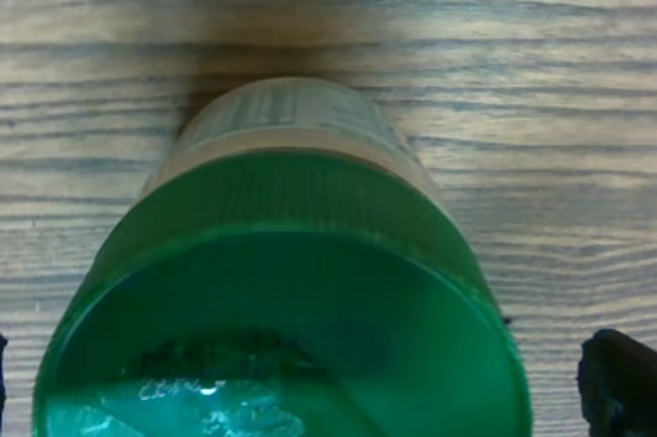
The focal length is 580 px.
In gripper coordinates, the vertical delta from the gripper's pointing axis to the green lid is 24 millimetres up.
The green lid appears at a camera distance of 66 millimetres.
